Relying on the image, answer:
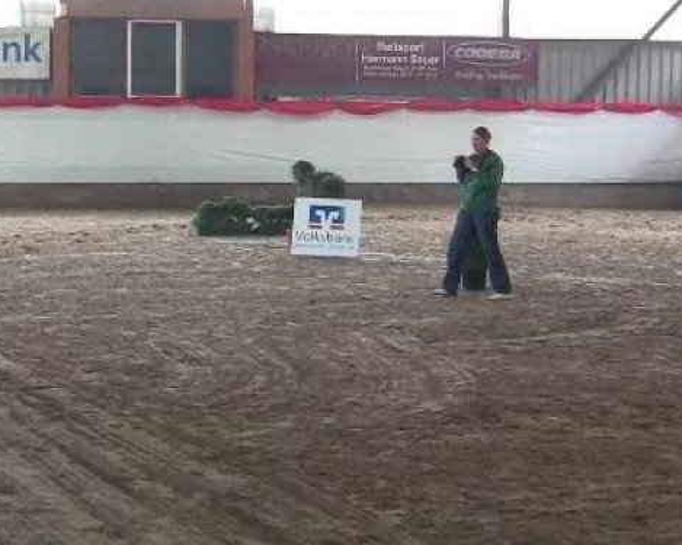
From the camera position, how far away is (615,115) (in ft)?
92.8

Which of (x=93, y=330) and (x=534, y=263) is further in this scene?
(x=534, y=263)

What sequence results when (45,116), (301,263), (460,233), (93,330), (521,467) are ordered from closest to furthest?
(521,467) < (93,330) < (460,233) < (301,263) < (45,116)

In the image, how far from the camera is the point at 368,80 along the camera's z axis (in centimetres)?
2823

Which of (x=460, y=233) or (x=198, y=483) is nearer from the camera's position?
(x=198, y=483)

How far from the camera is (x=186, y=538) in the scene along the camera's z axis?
552 cm

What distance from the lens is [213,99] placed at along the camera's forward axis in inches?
1052

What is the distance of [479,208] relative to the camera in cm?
1298

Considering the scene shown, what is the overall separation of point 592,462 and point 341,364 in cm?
292

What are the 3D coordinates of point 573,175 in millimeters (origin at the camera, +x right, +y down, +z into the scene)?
(4775, -2001, 28221)

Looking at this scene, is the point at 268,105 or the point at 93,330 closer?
the point at 93,330

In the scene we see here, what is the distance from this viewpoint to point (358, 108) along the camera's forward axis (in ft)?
88.2

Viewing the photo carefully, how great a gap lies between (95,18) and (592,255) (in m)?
13.3

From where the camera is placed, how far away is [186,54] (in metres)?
27.7

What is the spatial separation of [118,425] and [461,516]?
2378mm

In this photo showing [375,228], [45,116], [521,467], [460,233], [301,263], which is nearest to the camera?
[521,467]

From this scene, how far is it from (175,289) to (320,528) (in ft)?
25.9

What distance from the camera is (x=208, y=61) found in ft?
91.2

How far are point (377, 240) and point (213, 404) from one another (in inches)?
428

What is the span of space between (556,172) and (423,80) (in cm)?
335

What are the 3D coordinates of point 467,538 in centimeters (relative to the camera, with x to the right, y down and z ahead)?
(52, 109, 561)

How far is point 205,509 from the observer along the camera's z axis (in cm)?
594

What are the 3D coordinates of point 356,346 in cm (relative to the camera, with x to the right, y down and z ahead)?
(12, 55, 1024)
